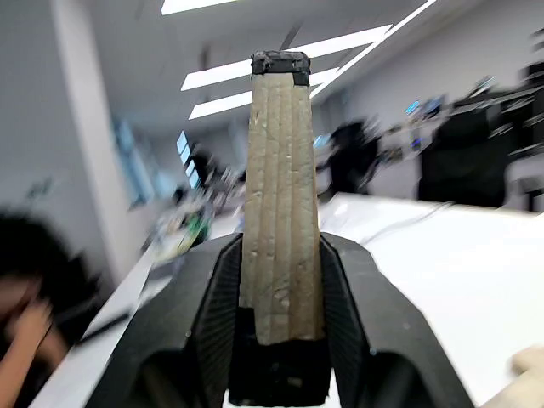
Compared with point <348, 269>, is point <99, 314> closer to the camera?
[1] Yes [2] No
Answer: [2]
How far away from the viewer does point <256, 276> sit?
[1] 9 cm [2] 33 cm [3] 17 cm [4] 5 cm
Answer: [1]
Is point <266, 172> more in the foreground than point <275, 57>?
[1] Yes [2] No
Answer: [1]
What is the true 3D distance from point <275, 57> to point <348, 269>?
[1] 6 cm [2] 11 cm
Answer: [2]
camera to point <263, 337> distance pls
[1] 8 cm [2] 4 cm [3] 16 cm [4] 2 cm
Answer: [1]
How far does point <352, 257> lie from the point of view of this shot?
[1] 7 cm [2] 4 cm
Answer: [1]
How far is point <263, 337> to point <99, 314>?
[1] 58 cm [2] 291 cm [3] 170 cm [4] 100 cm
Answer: [4]
